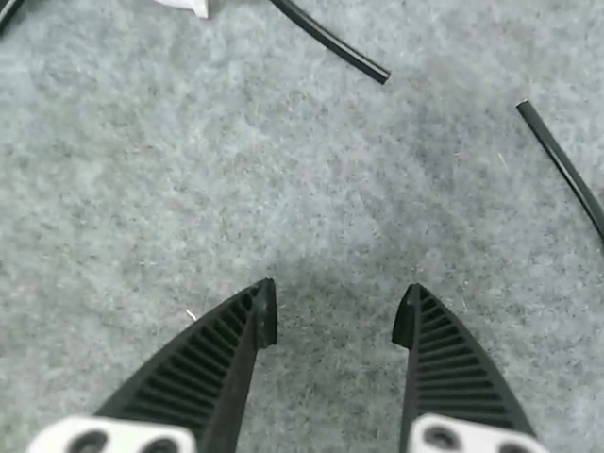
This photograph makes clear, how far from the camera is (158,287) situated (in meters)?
0.13

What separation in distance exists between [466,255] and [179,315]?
10.1cm

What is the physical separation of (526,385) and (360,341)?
67 mm

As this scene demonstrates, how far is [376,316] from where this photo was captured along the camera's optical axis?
14.6cm

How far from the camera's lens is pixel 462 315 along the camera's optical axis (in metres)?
0.15

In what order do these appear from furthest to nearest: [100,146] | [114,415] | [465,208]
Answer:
[465,208]
[100,146]
[114,415]

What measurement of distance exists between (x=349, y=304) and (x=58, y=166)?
0.10 metres

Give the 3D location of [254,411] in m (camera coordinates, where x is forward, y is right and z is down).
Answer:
(0.135, -0.018, 0.058)

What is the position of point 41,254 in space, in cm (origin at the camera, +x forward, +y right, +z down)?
(12.4, -7.8, 0.8)

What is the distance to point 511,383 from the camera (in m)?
0.15

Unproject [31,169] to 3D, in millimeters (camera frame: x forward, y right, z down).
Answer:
(125, -82, -17)

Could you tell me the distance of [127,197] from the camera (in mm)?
130

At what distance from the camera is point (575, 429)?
0.525ft

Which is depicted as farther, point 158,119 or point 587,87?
point 587,87

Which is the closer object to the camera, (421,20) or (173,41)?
(173,41)

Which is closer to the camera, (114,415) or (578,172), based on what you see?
(114,415)

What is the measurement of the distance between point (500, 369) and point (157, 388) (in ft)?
0.40

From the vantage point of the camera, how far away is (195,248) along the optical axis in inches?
5.27

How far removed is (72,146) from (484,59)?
0.15m

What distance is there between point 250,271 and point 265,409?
0.04 m

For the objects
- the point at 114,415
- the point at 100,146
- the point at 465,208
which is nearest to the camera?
the point at 114,415

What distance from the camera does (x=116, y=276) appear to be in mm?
128

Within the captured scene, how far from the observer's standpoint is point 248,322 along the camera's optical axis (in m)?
0.11
